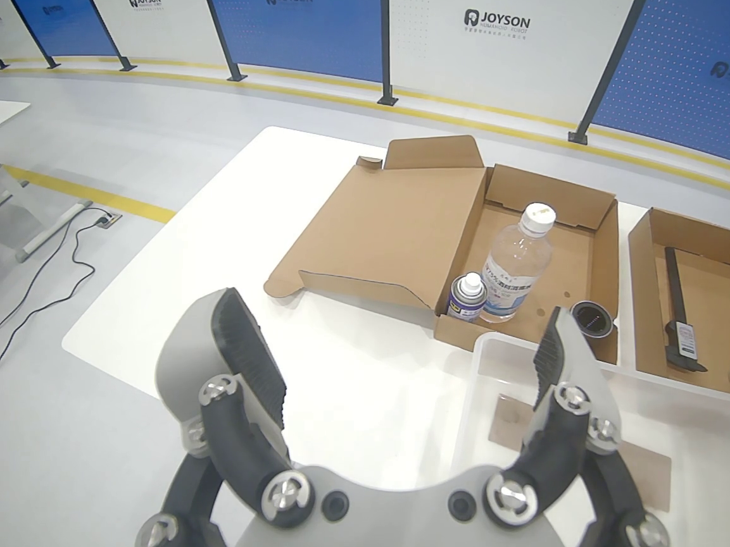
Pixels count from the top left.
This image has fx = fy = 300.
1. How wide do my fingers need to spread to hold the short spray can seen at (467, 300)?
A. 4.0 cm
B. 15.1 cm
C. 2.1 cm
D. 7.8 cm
A
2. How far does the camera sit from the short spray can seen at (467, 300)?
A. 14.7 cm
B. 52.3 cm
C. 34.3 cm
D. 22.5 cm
C
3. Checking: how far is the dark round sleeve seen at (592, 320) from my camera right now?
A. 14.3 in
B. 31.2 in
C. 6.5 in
A
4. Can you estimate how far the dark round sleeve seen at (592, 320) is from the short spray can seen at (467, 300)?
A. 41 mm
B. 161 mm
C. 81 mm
B
